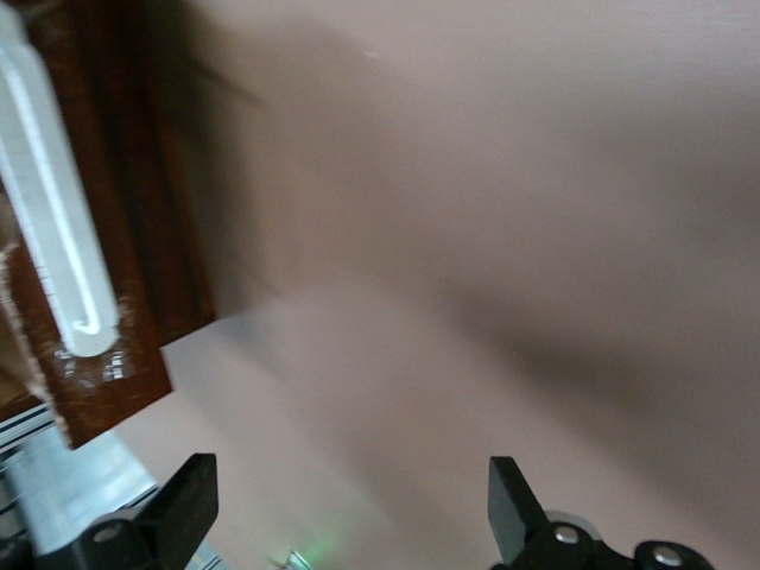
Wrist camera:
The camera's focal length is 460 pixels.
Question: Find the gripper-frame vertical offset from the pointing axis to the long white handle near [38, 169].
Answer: Up: 10.6 centimeters.

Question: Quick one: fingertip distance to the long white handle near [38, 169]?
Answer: About 25.9 centimeters.

